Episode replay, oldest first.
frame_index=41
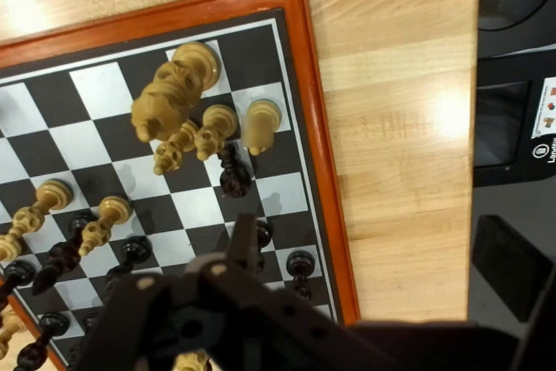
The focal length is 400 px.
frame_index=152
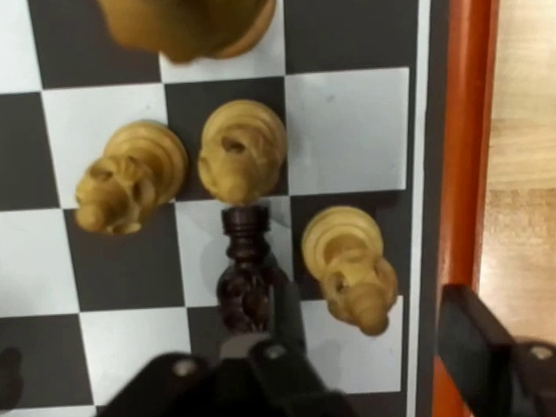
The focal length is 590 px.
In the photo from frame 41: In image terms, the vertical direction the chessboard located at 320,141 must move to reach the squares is down.
